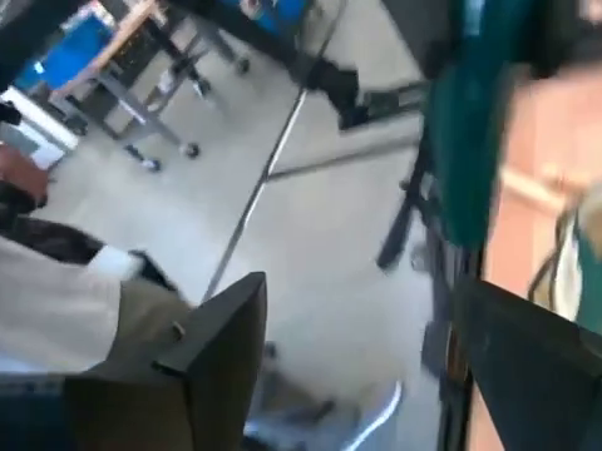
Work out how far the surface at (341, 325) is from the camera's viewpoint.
Maybe 1.58 m.

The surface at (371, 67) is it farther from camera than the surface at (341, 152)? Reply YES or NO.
YES

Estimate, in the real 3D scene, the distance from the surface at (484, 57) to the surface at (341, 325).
My estimate is 1.56 m.

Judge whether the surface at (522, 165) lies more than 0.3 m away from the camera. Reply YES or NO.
YES

